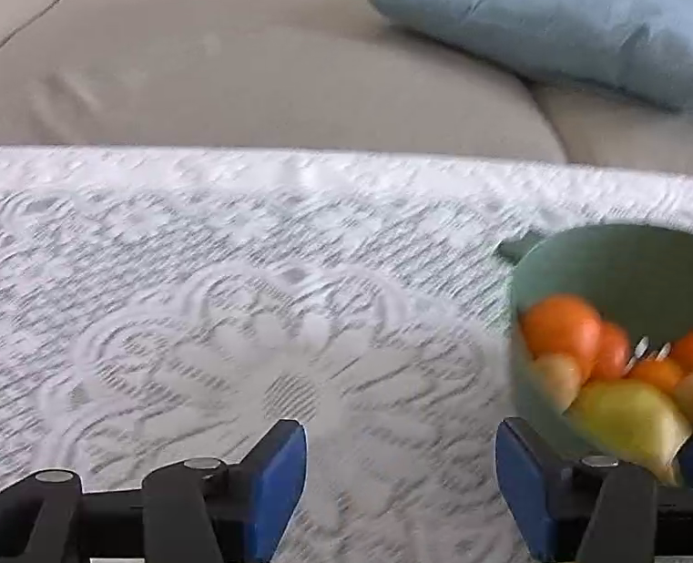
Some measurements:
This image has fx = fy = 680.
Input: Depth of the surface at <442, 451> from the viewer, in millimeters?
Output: about 323 mm
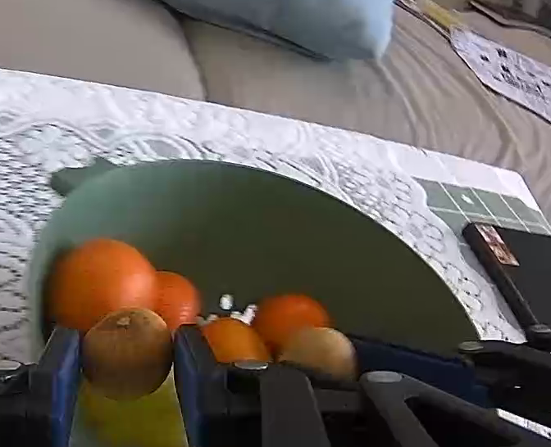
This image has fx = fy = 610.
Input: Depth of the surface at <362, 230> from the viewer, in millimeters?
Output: about 314 mm
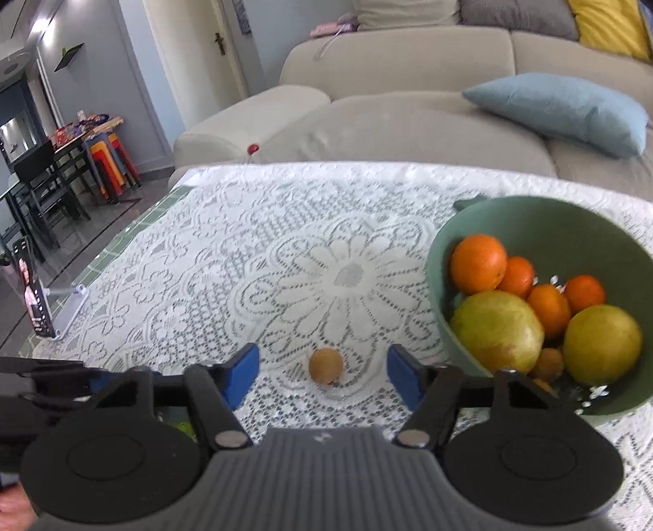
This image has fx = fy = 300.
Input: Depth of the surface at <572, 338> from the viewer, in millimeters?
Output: about 159 mm
